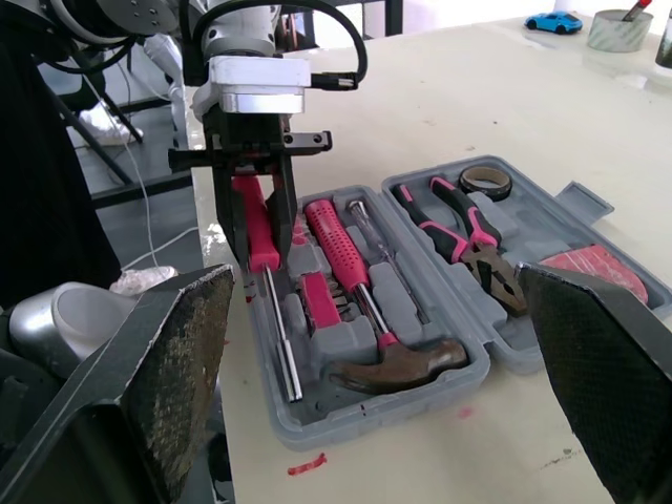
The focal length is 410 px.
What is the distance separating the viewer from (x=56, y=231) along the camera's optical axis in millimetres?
920

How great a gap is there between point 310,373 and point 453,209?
175mm

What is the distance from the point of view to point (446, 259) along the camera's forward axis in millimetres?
289

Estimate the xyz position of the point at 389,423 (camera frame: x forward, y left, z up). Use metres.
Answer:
(0.211, -0.027, -0.089)

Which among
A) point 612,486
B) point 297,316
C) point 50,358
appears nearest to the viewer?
point 612,486

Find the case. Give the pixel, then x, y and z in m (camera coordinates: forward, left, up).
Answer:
(347, 428), at (0.203, -0.005, -0.088)

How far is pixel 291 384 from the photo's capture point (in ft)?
0.716

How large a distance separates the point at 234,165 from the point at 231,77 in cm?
7.5

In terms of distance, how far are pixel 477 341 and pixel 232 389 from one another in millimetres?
143

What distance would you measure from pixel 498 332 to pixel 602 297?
0.185 metres

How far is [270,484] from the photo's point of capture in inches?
7.83

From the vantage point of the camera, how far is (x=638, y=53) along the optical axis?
629mm

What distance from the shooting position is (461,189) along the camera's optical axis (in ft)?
1.169

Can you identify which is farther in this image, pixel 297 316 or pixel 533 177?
pixel 533 177

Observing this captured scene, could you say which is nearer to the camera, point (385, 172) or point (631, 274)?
point (631, 274)

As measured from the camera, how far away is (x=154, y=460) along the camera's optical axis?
6.1 centimetres

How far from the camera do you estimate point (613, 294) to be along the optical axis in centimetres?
7.2

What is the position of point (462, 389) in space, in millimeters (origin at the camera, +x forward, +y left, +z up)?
(214, -65, -72)
